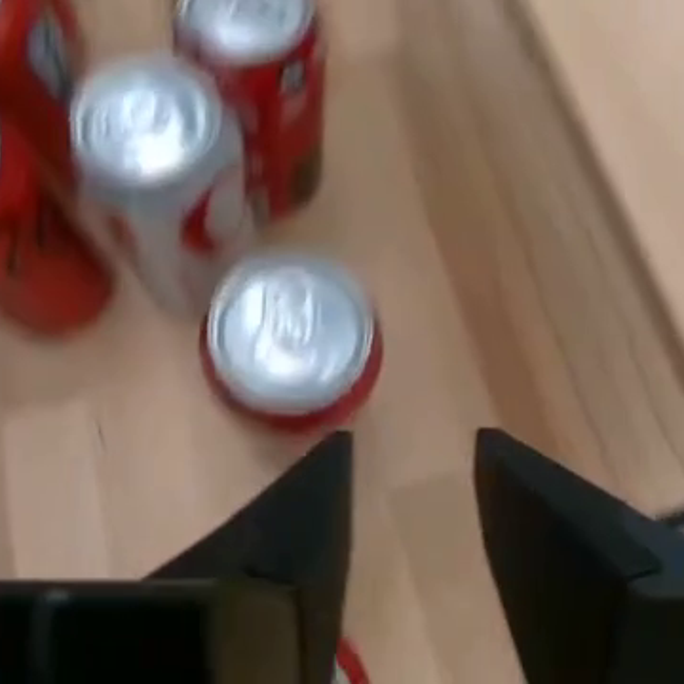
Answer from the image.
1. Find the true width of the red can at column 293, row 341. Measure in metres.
About 0.06 m.
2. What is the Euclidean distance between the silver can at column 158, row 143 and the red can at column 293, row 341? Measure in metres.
I'd say 0.09 m.
